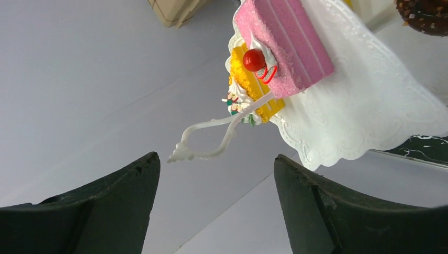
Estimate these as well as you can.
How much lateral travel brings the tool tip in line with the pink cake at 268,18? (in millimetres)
30 right
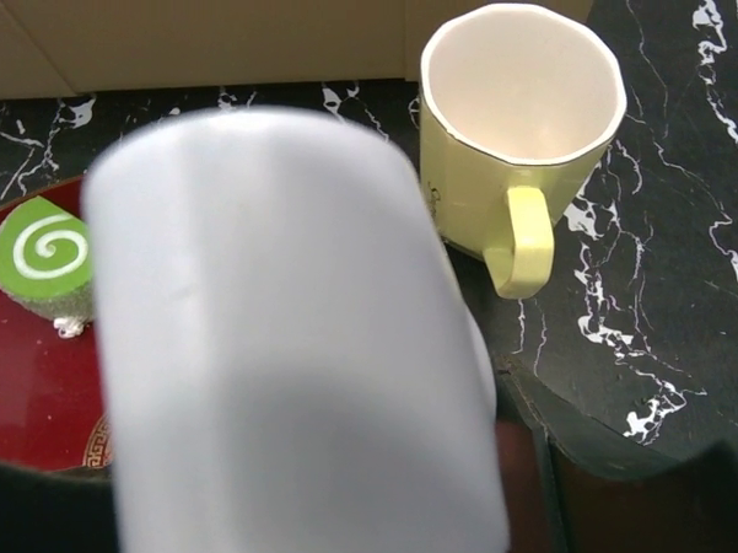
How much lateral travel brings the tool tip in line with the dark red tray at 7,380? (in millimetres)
205 left
